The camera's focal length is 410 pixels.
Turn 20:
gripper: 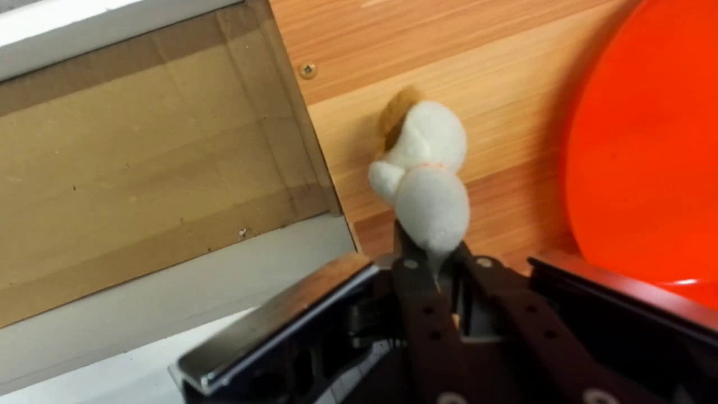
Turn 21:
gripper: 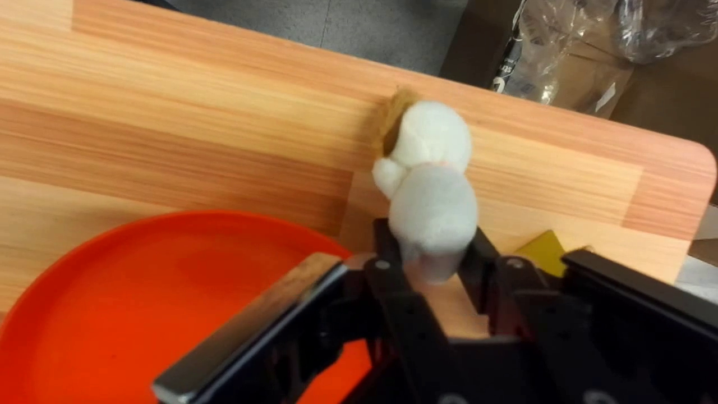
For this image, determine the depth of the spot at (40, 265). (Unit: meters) 0.178 m
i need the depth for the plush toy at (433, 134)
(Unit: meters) 0.157 m
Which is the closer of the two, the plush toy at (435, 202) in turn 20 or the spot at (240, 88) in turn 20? the plush toy at (435, 202) in turn 20
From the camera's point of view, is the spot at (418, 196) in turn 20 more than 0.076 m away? yes
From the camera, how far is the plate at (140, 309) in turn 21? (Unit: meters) 0.177 m
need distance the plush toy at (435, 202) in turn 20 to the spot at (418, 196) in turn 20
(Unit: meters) 0.006 m
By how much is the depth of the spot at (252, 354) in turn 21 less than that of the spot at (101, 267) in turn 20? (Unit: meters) 0.210 m
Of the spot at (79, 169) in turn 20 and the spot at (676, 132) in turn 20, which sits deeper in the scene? the spot at (79, 169) in turn 20
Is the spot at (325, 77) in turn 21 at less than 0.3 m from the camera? yes
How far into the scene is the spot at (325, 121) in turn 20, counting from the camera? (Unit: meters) 0.189 m
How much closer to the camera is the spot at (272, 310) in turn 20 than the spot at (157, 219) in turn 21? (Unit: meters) 0.058 m
